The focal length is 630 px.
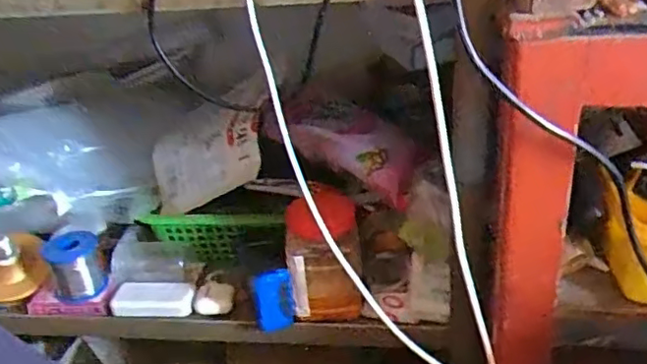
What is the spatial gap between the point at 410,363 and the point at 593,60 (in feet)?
1.803

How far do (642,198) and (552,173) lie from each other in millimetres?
151

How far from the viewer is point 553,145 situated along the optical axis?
43.9 centimetres

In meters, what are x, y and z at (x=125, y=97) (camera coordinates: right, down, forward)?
(-0.295, -0.125, 0.931)

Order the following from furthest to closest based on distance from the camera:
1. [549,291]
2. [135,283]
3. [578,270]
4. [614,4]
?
[135,283] > [578,270] > [549,291] > [614,4]

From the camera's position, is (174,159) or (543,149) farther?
(174,159)

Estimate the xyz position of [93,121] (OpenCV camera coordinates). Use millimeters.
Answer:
(-330, -87, 900)

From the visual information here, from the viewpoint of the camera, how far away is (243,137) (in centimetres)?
68.4

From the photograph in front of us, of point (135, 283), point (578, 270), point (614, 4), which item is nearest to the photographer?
point (614, 4)

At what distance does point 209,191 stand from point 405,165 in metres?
0.235

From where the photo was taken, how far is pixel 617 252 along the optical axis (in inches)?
20.84

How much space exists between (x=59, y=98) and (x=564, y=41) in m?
0.763

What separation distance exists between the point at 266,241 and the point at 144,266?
0.156m

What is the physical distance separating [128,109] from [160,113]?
0.055 metres

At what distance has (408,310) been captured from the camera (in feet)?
2.218

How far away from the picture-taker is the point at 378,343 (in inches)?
26.39

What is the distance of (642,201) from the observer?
540mm

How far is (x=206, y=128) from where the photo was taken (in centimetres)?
74.6

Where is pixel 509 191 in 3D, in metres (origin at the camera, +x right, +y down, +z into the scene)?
(0.138, 0.007, 0.464)

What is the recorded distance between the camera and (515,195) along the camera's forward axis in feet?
1.524

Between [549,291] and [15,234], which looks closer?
[549,291]

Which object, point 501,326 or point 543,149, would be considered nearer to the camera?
point 543,149

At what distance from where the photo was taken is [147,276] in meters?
0.755
